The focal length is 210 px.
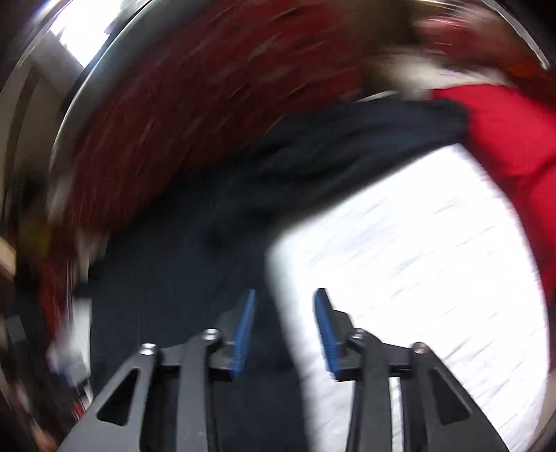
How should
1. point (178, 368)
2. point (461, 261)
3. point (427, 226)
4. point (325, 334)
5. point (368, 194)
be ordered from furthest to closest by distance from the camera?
point (368, 194) → point (427, 226) → point (461, 261) → point (325, 334) → point (178, 368)

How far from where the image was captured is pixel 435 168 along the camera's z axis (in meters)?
0.18

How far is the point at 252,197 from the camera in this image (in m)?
0.23

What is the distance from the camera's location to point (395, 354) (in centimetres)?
6.9

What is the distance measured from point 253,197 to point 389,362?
0.663 ft

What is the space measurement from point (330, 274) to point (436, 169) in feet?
0.54

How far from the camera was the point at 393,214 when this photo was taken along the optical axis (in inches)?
6.99

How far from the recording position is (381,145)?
20.4 centimetres

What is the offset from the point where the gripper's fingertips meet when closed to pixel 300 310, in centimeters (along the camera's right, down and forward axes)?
(1.7, 2.6, 5.0)

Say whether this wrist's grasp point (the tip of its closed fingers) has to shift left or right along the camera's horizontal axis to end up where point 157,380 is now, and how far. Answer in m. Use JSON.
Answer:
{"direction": "left", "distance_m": 0.047}

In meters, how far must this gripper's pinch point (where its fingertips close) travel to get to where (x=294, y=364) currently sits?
0.07

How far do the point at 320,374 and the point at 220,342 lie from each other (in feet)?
0.36

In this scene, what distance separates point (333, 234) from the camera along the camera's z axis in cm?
19.7

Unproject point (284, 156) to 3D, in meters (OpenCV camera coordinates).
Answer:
(0.005, -0.089, 0.221)

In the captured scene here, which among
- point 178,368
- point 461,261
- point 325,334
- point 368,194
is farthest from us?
point 368,194

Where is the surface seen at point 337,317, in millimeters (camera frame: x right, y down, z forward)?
(27, 36, 93)

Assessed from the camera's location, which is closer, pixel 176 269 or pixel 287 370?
pixel 287 370

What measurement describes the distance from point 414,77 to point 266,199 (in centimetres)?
40.4

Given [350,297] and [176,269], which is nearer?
[350,297]

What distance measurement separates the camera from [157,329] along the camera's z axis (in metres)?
0.20

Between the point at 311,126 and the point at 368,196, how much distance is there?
0.377 feet

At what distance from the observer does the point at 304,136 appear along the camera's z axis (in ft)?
0.74

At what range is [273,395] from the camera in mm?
146

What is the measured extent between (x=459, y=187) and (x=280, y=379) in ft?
0.83

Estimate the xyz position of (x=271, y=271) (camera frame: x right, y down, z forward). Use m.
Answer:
(-0.008, 0.032, 0.209)

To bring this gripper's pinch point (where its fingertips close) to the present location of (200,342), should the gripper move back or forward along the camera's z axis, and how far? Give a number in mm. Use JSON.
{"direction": "back", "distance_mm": 55}
